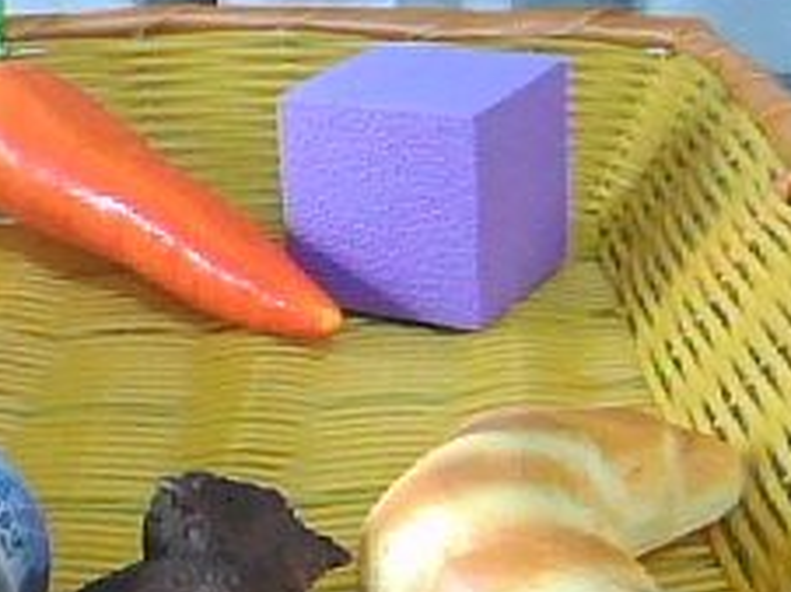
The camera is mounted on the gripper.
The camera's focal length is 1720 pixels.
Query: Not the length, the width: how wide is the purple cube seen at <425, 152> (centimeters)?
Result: roughly 8.0 cm
